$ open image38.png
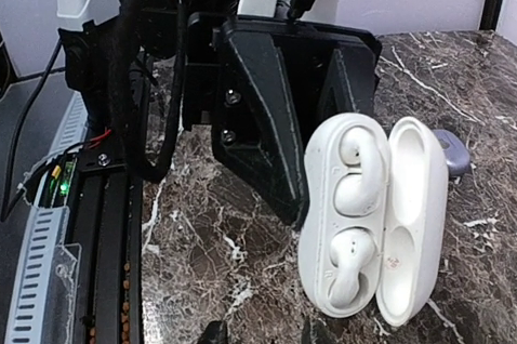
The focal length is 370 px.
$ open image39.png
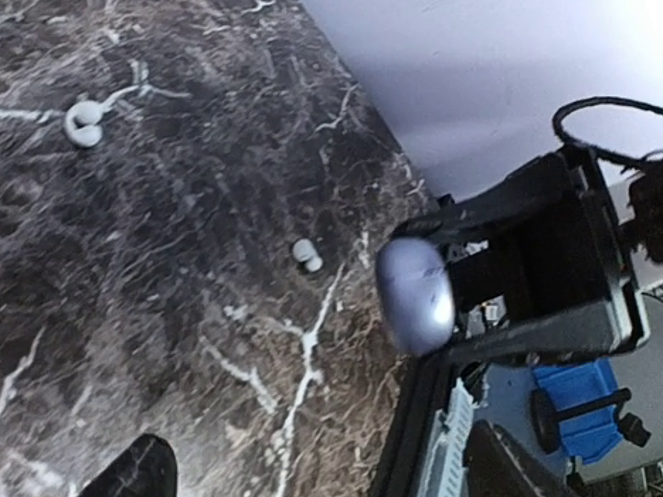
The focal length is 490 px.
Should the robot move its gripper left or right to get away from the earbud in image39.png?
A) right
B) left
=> A
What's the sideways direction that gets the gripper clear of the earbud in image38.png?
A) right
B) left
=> B
